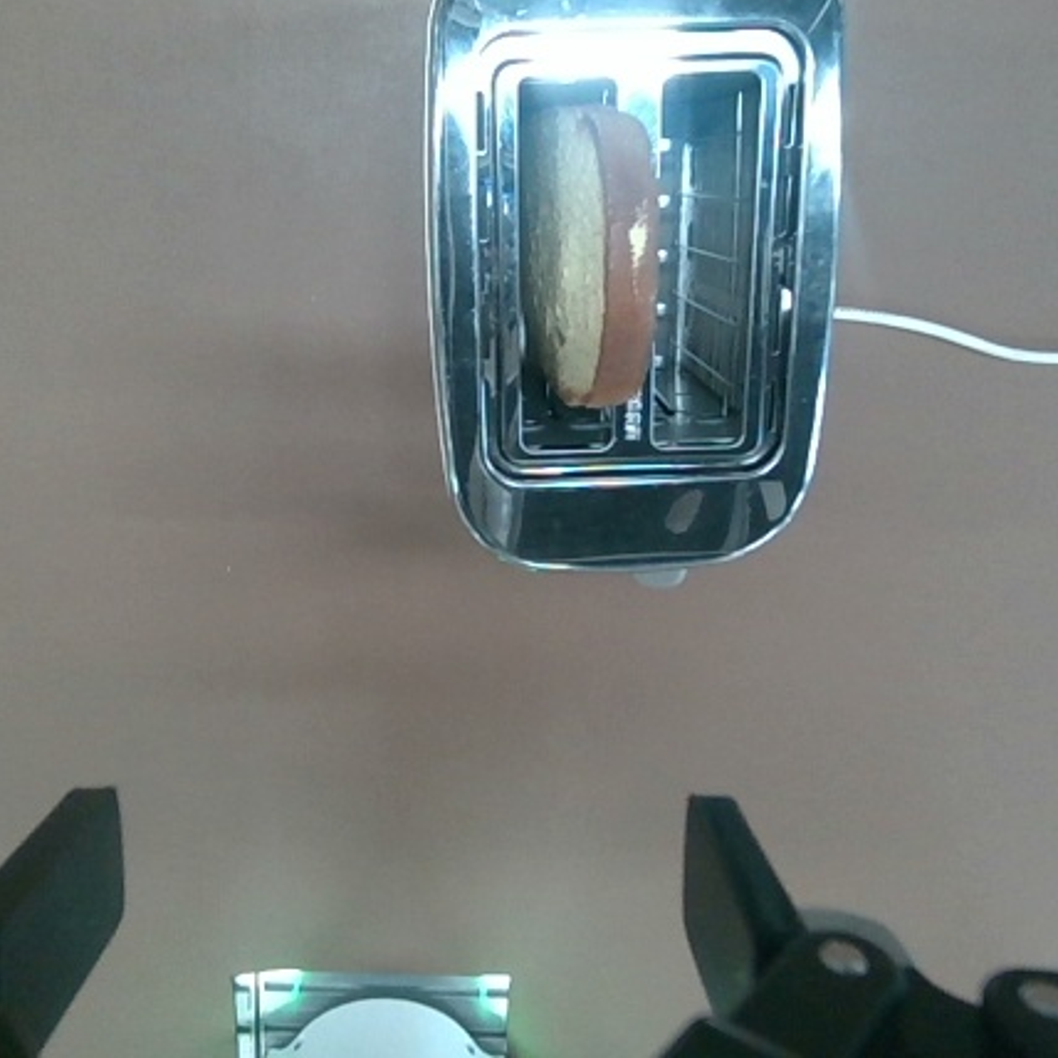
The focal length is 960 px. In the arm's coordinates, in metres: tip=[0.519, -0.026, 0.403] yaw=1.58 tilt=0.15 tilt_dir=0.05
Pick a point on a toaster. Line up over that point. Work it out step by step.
Toaster: at (639, 510)
Going straight down, the gripper lands at: (439, 467)
Offset right in the image ≈ 0.080 m
Offset up in the image ≈ -0.018 m
Image right, in the arm's axes = (cos(yaw), sin(yaw)) = (cos(1.58), sin(1.58)) = (-0.009, 1.000)
Image up, in the arm's axes = (-sin(yaw), cos(yaw)) = (-1.000, -0.009)
Move = offset right * image right + offset up * image up = 0.080 * (-0.009, 1.000) + (-0.018) * (-1.000, -0.009) = (0.017, 0.080) m
Goal = tip + move = (0.519, -0.026) + (0.017, 0.080) = (0.536, 0.054) m
Distance to move = sqrt(0.017^2 + 0.080^2) = 0.082 m
Lined up to begin with (within 0.02 m)? 0.082 >= 0.02, so no
